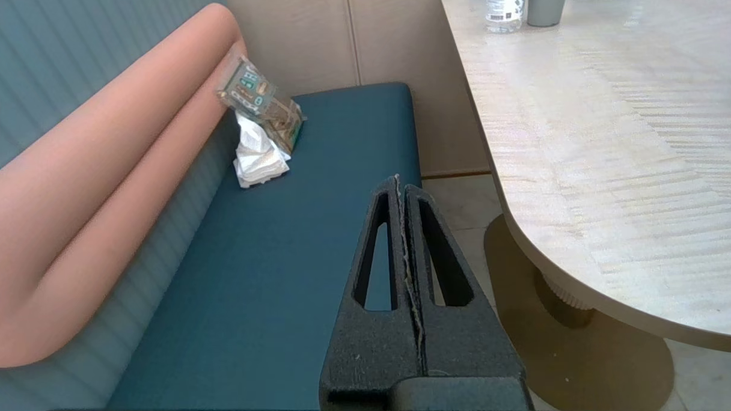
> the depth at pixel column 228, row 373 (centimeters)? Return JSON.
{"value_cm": 62.3}
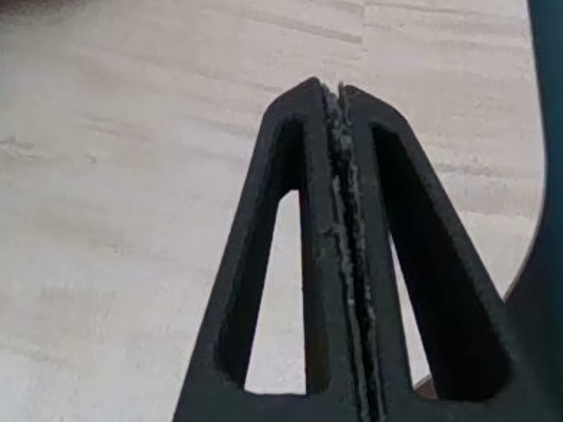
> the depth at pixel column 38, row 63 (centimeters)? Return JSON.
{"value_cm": 34.4}
